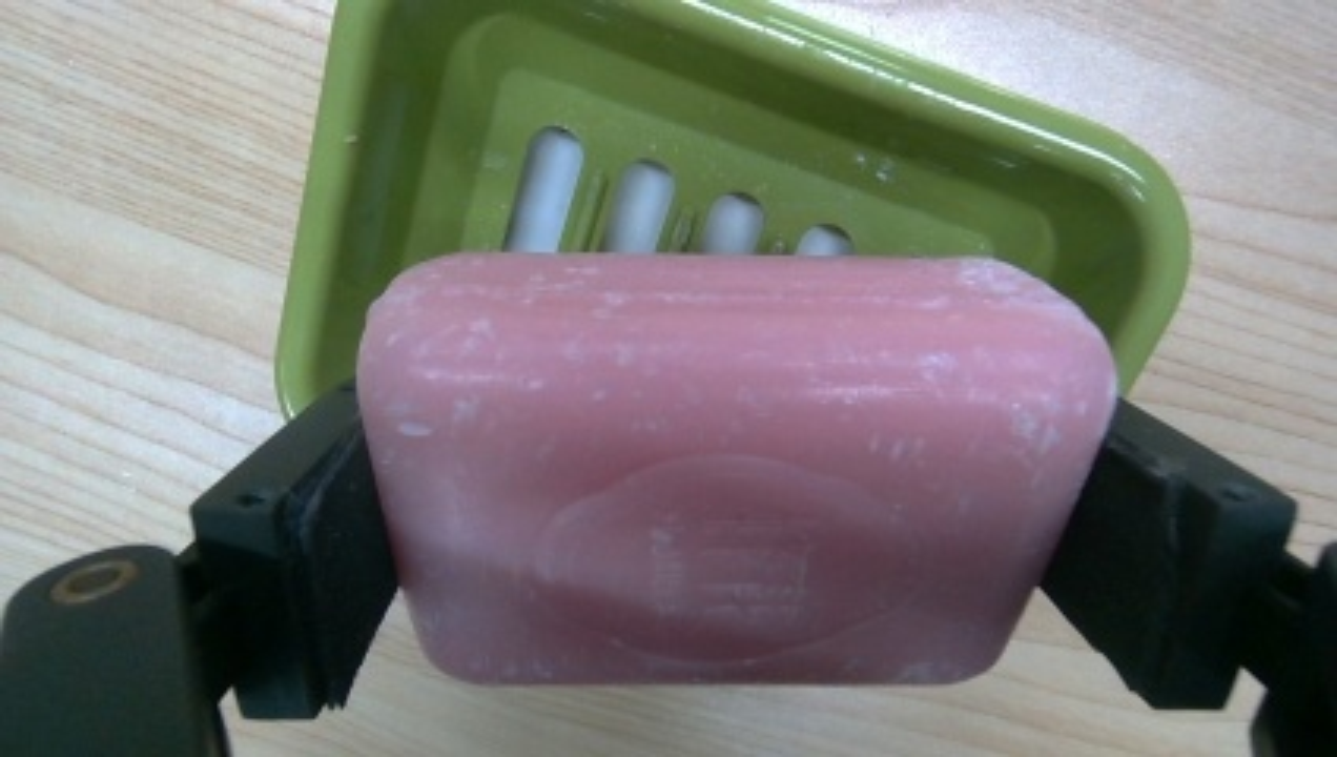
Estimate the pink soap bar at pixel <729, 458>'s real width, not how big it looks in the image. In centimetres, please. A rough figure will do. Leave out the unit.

5

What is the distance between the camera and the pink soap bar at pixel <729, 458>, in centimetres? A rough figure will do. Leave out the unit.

6

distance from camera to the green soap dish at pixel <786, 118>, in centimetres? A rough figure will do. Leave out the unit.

11

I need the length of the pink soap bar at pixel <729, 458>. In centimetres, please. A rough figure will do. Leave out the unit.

7

